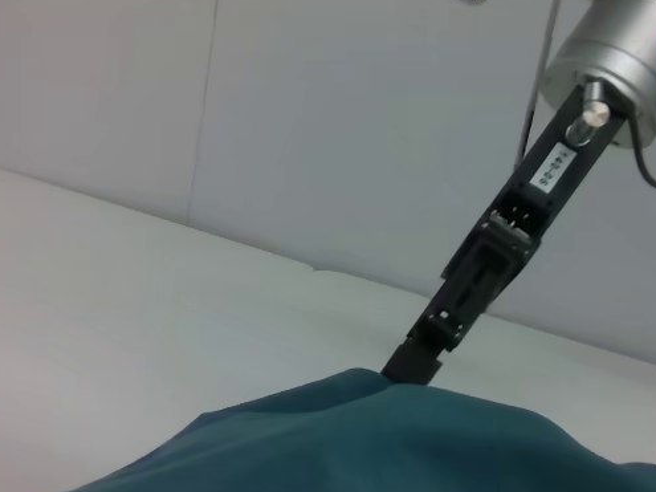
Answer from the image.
Q1. the camera and pixel [78, 134] less than 2500 millimetres apart?
A1. yep

Q2. the camera and pixel [398, 242] less than 1000 millimetres apart?
A2. yep

Q3. the camera and pixel [78, 127] less than 560 millimetres apart?
A3. nope

Q4. the camera and pixel [278, 251] less than 500 millimetres apart?
A4. nope

Q5. the camera and pixel [599, 272] less than 500 millimetres apart?
A5. nope

Q6. the camera and pixel [96, 186] less than 500 millimetres apart?
A6. nope

